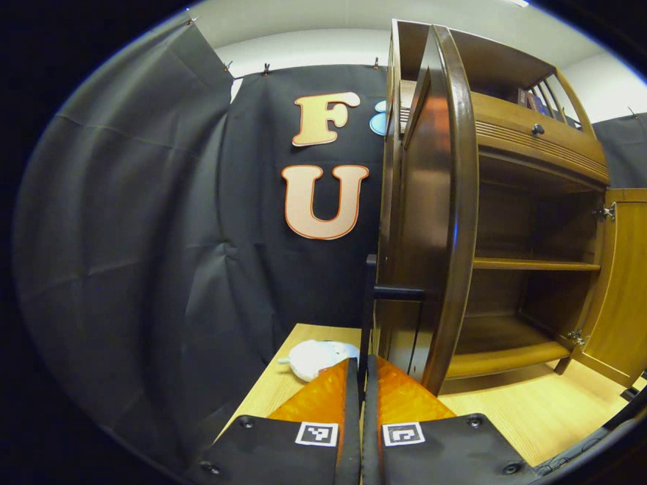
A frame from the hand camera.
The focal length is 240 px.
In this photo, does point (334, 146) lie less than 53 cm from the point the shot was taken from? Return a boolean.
false

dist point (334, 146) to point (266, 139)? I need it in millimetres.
302 mm

